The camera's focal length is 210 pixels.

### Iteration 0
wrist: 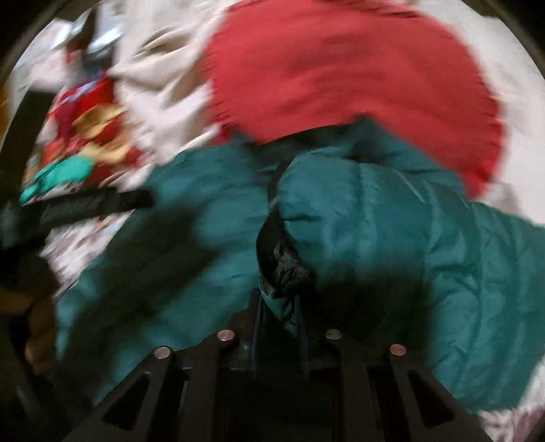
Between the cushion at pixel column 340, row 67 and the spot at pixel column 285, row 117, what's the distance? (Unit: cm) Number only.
8.8

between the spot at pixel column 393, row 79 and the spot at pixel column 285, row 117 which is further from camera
spot at pixel column 285, row 117

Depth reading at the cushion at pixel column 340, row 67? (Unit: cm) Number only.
15.6

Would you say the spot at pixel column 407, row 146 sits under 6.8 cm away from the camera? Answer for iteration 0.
no


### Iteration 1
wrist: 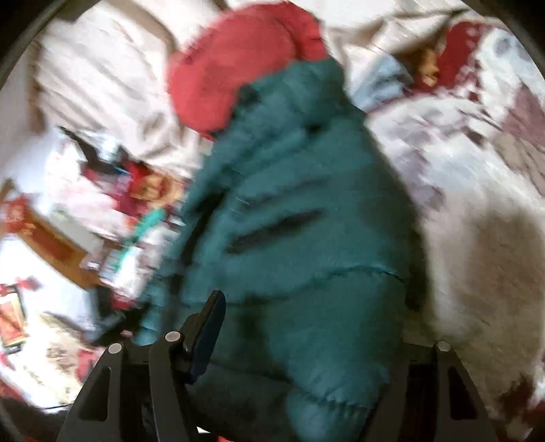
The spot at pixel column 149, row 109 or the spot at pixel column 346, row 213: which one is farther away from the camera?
spot at pixel column 149, row 109

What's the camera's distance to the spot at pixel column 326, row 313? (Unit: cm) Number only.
9.5

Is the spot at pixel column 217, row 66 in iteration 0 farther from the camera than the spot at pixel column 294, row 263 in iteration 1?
yes

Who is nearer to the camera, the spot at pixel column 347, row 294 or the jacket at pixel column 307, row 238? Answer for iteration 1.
spot at pixel column 347, row 294

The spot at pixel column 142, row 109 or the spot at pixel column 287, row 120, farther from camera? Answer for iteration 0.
spot at pixel column 142, row 109

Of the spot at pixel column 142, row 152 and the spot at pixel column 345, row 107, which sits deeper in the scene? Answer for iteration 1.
spot at pixel column 142, row 152

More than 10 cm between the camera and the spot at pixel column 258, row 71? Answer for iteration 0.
yes

